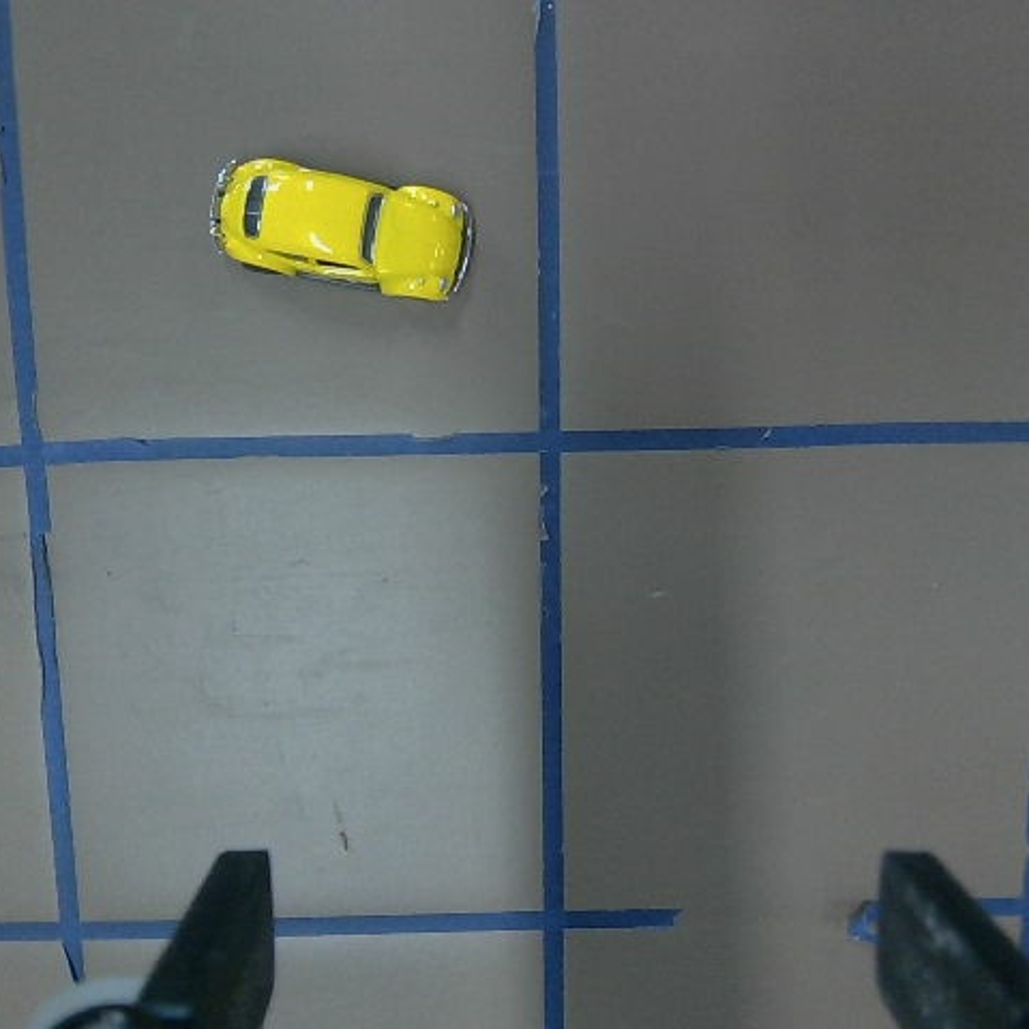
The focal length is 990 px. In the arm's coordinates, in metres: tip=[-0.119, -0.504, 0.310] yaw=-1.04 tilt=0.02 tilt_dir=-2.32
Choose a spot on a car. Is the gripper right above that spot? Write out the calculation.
Car: at (281, 215)
Going straight down, the gripper lands at: (512, 555)
Gap right in the image ≈ -0.099 m
Gap up in the image ≈ 0.155 m
Image right, in the arm's axes = (cos(yaw), sin(yaw)) = (cos(-1.04), sin(-1.04)) = (0.506, -0.862)
Image up, in the arm's axes = (-sin(yaw), cos(yaw)) = (0.862, 0.506)
Move = gap right · image right + gap up · image up = -0.099 · (0.506, -0.862) + 0.155 · (0.862, 0.506) = (0.084, 0.164) m
New position = tip + move = (-0.119, -0.504) + (0.084, 0.164) = (-0.035, -0.340) m
Distance to move = √(0.084² + 0.164²) = 0.184 m
Lined up (within 0.02 m)? 0.184 ≥ 0.02, so no
